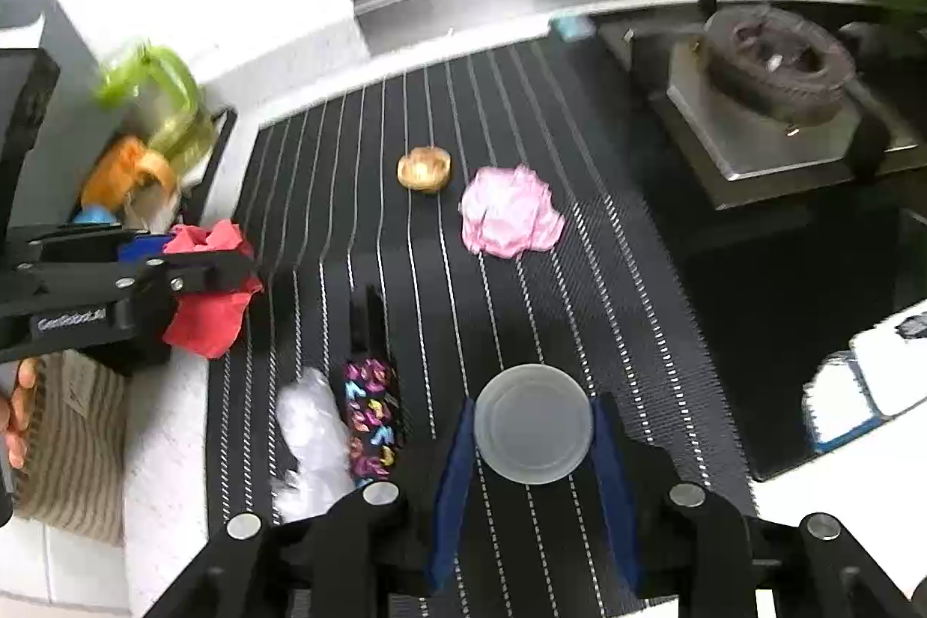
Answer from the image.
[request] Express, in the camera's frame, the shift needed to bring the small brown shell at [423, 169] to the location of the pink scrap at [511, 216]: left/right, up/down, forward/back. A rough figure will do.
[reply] Right 6 cm, down 4 cm, back 5 cm.
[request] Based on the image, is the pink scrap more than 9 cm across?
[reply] No.
